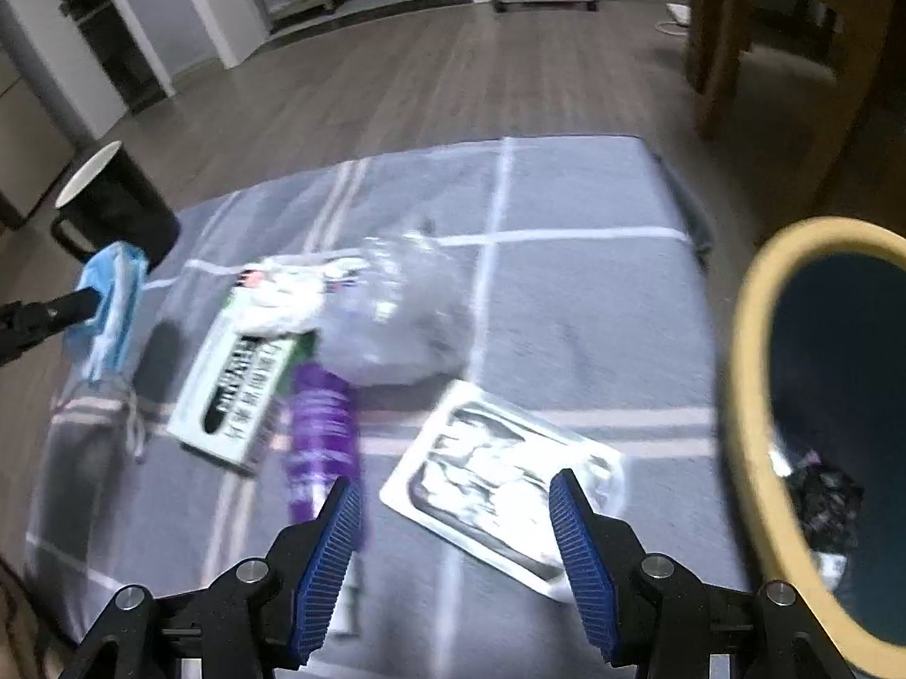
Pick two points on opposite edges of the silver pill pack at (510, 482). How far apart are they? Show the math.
True span ≈ 6.8 cm
Edge pixels: (471, 555), (545, 420)
Span in the image = √((545 - 471)² + (555 - 420)²) = 154 px
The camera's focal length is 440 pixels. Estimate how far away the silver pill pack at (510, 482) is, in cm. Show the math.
Distance = focal length · true span / span in the image = 440 · 6.8 / 154 = 19.4 cm
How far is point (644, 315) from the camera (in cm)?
21.4
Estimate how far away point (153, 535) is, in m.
0.208
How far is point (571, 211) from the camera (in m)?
0.258
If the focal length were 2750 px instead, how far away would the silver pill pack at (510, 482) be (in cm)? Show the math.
Distance = focal length · true span / span in the image = 2750 · 6.8 / 154 = 121.4 cm
